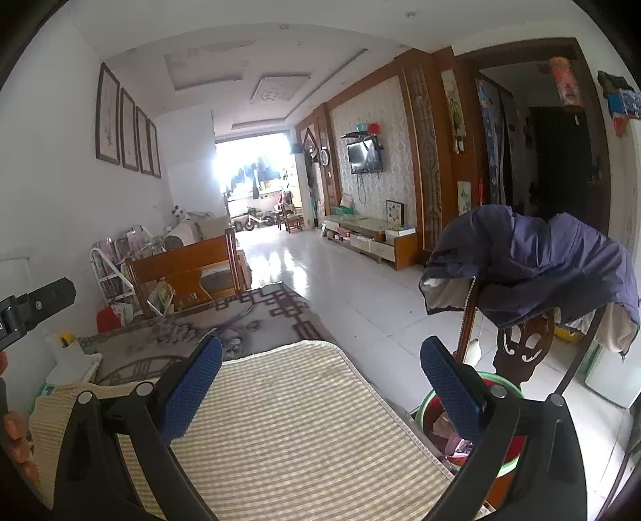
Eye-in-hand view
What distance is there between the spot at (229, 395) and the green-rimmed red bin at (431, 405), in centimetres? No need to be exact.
That's roughly 37 centimetres.

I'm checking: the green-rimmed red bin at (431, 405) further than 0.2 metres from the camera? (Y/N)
Y

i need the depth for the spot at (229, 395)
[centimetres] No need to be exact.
37 centimetres or so.

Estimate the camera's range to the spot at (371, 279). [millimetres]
2510 millimetres from the camera.

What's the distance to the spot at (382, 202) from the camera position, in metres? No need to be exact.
Looks like 3.15 metres.

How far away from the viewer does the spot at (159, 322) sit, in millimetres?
657 millimetres, roughly.

